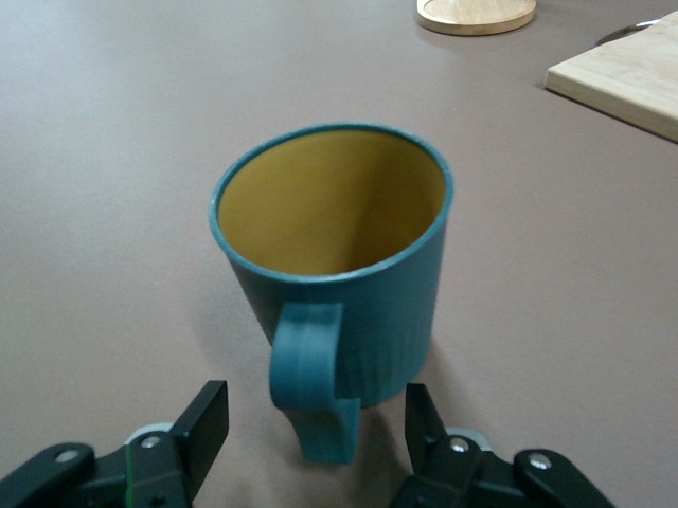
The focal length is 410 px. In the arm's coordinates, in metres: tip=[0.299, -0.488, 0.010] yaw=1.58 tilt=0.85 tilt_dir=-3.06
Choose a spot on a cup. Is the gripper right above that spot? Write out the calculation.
Cup: pixel (328, 217)
Going straight down, the gripper lands at: (316, 413)
Gap right in the picture: about 0.009 m
Gap up in the picture: about 0.076 m
Picture right, in the arm's axes = (cos(yaw), sin(yaw)) = (cos(1.58), sin(1.58)) = (-0.009, 1.000)
Picture up, in the arm's axes = (-sin(yaw), cos(yaw)) = (-1.000, -0.009)
Move = gap right * picture right + gap up * picture up = 0.009 * (-0.009, 1.000) + 0.076 * (-1.000, -0.009) = (-0.076, 0.008) m
New position = tip + move = (0.299, -0.488) + (-0.076, 0.008) = (0.223, -0.480) m
Distance to move = sqrt((-0.076)^2 + 0.008^2) = 0.076 m
Lined up (within 0.02 m)? 0.076 >= 0.02, so no
